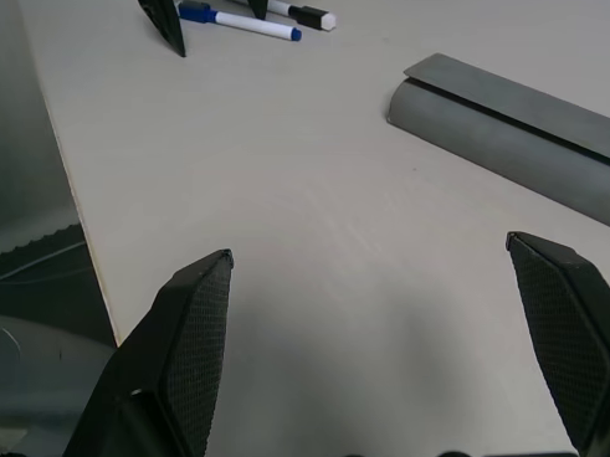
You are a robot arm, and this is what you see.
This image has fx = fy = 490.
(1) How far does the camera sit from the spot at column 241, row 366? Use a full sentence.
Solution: From the viewpoint of this photo, the spot at column 241, row 366 is 19.7 centimeters away.
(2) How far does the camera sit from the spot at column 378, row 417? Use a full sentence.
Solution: From the viewpoint of this photo, the spot at column 378, row 417 is 18.1 centimeters away.
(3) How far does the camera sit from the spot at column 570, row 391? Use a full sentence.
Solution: From the viewpoint of this photo, the spot at column 570, row 391 is 9.1 centimeters away.
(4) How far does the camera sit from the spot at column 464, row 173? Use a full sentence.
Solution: From the viewpoint of this photo, the spot at column 464, row 173 is 28.1 centimeters away.
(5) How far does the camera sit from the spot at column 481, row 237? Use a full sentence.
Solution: From the viewpoint of this photo, the spot at column 481, row 237 is 24.5 centimeters away.
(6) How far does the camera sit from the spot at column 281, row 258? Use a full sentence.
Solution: From the viewpoint of this photo, the spot at column 281, row 258 is 23.8 centimeters away.
